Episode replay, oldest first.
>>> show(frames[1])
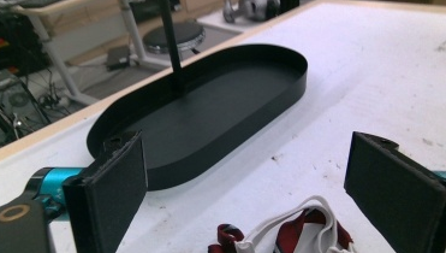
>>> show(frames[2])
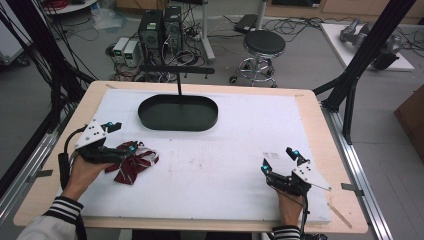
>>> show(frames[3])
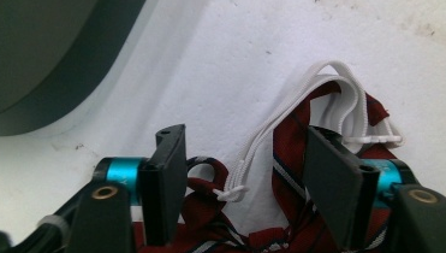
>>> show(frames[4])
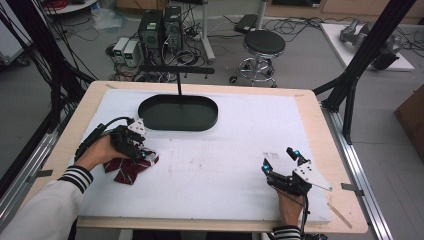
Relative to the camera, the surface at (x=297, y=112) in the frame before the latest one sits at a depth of 117 mm.
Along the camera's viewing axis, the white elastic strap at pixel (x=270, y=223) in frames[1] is 181 mm out.
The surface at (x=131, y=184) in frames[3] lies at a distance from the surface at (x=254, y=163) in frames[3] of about 68 mm.
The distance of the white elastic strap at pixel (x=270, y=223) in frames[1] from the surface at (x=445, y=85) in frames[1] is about 296 mm.
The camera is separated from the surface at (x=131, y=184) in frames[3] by 73 mm.
